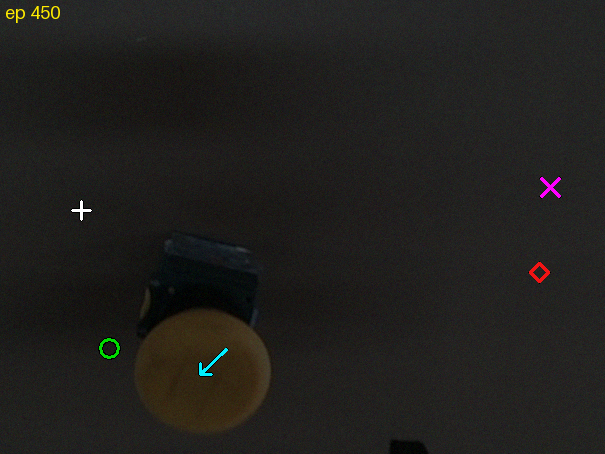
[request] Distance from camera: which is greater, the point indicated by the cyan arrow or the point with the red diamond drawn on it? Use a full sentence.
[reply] That's the point with the red diamond drawn on it.
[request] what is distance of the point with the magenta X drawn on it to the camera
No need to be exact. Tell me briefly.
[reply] Somewhere near 27 cm.
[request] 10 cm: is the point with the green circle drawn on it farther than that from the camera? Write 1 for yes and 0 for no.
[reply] 1
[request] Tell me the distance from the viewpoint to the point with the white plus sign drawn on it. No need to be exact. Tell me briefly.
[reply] I'd estimate 25 cm.
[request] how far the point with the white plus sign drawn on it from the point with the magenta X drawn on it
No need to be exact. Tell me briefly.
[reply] Just about 18 cm.
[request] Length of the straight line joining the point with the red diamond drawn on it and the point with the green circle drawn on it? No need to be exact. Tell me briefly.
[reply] Roughly 18 cm in a straight line.
